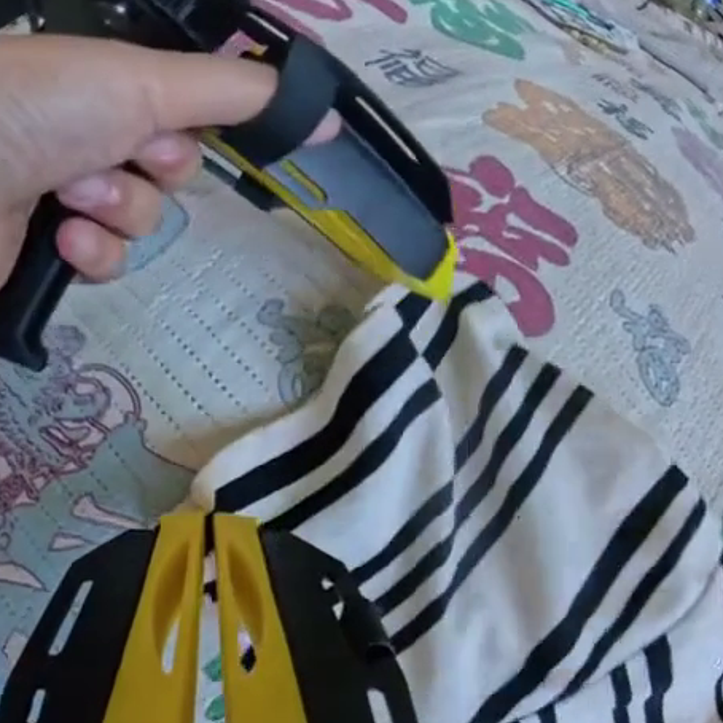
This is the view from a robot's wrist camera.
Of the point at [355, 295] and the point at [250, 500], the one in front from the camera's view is the point at [250, 500].
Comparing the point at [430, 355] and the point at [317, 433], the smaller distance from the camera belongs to the point at [317, 433].
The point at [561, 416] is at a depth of seventeen centimetres.
